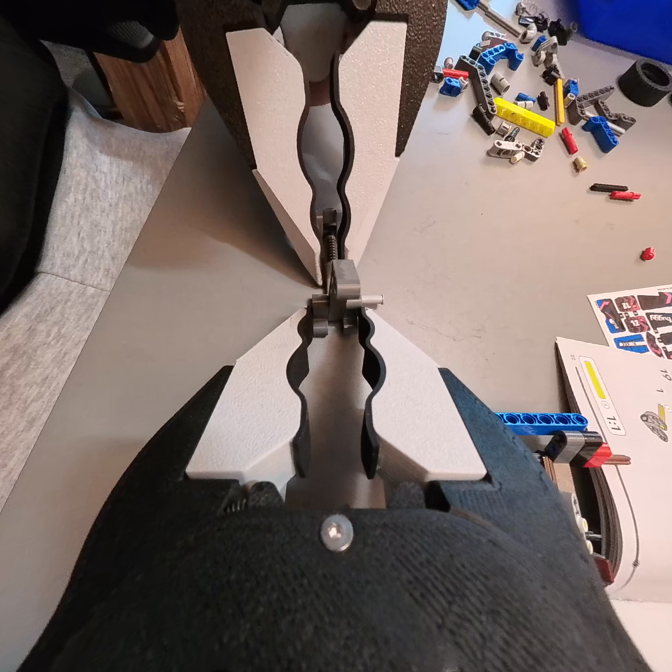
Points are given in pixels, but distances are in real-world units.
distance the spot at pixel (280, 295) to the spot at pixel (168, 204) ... 0.084 metres.
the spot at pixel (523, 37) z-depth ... 0.264 metres.
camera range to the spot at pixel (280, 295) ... 0.158 metres.
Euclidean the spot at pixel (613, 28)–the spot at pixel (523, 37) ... 0.101 metres.
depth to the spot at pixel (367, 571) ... 0.045 metres.
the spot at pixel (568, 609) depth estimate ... 0.041 metres.
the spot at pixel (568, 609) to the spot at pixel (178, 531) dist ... 0.065 metres.
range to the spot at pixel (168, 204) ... 0.163 metres.
